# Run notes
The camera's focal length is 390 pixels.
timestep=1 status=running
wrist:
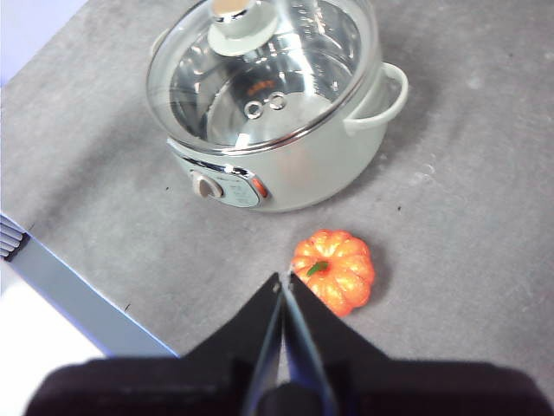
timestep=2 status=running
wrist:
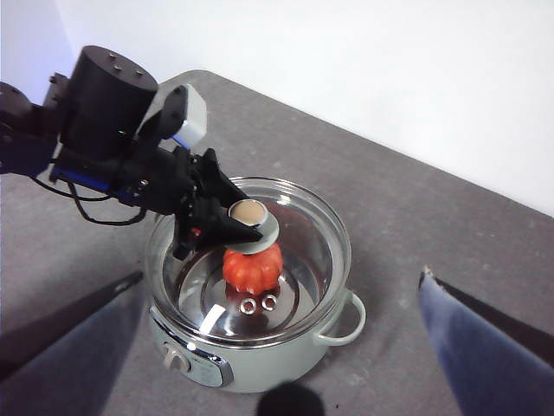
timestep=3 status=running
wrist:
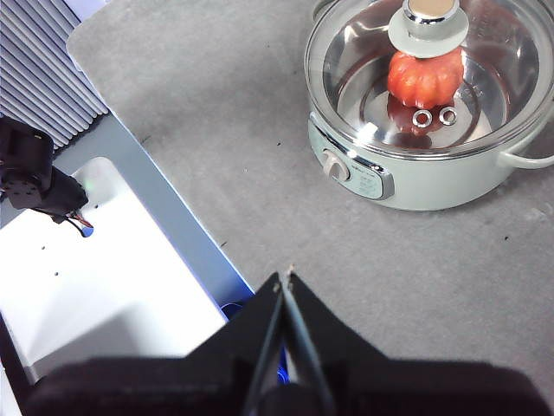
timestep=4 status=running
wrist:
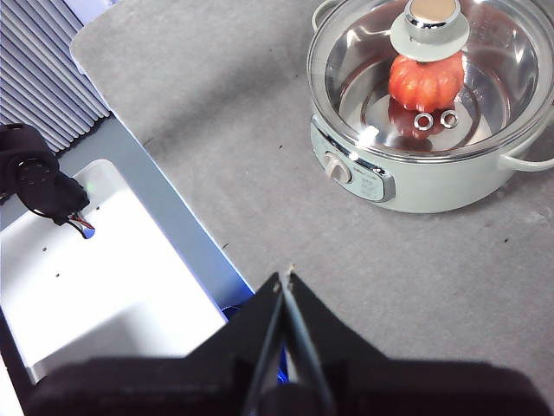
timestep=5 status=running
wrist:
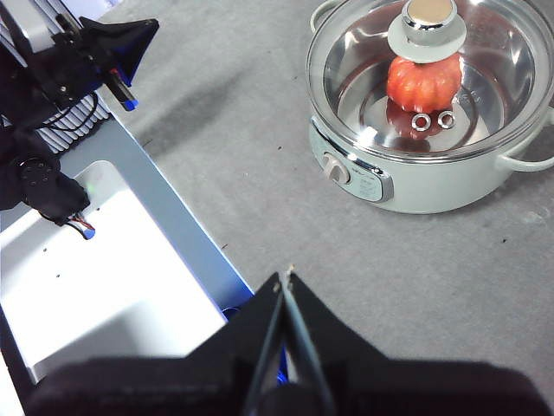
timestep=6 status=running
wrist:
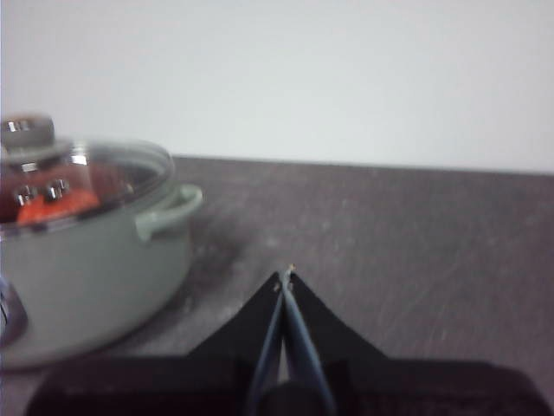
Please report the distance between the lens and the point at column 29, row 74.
roughly 0.893 metres
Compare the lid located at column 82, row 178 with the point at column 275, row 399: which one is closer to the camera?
the point at column 275, row 399
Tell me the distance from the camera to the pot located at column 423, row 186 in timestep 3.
roughly 0.385 metres
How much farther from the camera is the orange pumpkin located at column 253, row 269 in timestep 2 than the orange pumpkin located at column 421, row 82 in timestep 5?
0.071 metres
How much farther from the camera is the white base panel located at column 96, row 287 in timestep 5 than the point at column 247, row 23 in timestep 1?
0.180 metres
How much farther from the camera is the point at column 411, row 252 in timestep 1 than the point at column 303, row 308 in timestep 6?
0.296 metres
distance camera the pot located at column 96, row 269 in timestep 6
roughly 0.303 metres
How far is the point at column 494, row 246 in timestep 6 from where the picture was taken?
roughly 0.484 metres
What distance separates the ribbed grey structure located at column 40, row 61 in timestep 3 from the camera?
roughly 1.334 metres
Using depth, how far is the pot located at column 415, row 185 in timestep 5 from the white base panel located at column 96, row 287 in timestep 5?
roughly 0.427 metres
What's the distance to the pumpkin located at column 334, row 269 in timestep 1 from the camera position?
roughly 0.357 metres
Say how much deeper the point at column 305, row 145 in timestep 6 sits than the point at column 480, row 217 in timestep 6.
roughly 0.257 metres
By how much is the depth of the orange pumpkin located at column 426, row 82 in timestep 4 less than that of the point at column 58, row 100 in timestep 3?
1.050 metres
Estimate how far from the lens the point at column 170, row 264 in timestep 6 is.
roughly 0.365 metres
